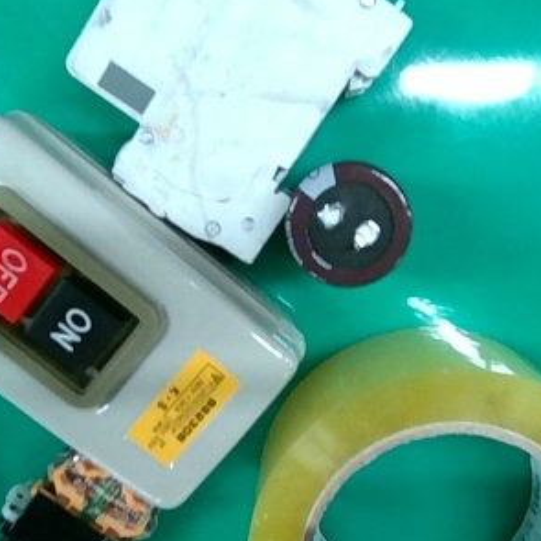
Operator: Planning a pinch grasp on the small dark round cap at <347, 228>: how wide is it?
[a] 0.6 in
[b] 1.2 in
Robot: b
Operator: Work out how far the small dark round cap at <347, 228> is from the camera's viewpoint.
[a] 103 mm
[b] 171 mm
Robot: b
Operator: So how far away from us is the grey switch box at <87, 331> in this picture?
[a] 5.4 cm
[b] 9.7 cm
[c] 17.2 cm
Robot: c
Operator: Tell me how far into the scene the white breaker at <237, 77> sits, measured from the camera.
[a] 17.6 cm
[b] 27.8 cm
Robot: a
